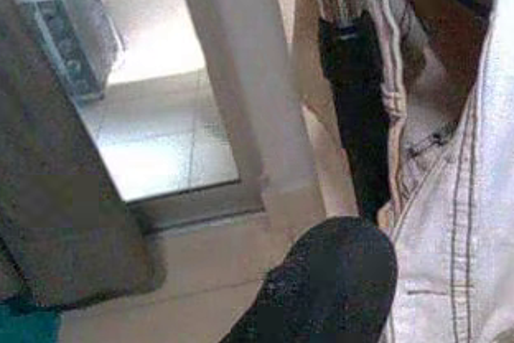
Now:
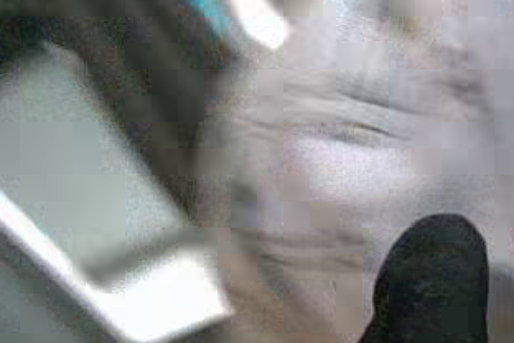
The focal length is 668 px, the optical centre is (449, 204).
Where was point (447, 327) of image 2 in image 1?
on the gripper
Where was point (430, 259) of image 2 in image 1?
on the gripper
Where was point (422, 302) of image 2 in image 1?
on the gripper
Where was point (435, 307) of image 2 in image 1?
on the gripper
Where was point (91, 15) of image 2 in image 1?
out of view
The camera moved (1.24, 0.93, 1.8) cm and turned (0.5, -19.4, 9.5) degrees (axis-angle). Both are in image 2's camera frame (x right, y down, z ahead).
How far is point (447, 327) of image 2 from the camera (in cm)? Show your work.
Same point in image 1: it moves with the camera, so can't triangulate
Depth ≈ 7.0 cm
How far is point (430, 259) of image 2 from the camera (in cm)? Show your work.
Same point in image 1: it moves with the camera, so can't triangulate
Depth ≈ 8.0 cm
